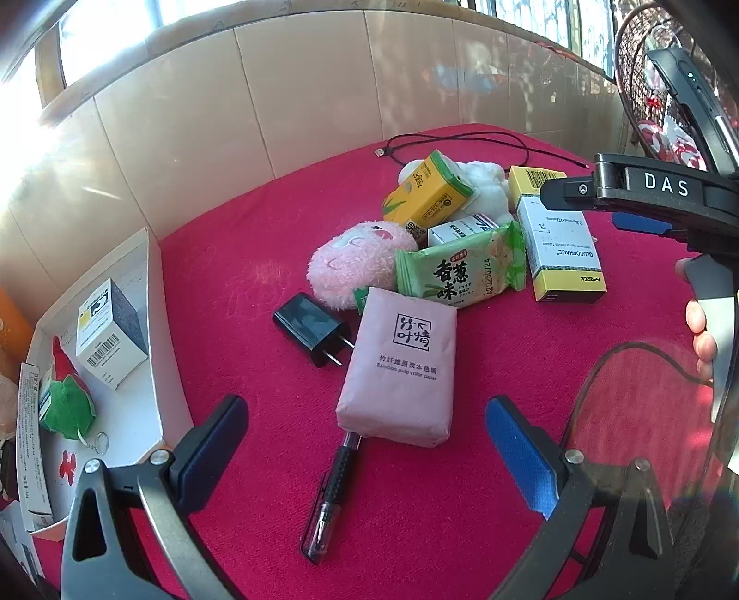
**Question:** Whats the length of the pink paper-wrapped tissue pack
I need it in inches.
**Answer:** 2.8 in

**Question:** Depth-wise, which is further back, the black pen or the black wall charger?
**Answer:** the black wall charger

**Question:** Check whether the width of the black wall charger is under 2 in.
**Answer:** yes

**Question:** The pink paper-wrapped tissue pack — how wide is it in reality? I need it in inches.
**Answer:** 1.9 in

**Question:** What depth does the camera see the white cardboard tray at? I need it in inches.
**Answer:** 6.6 in

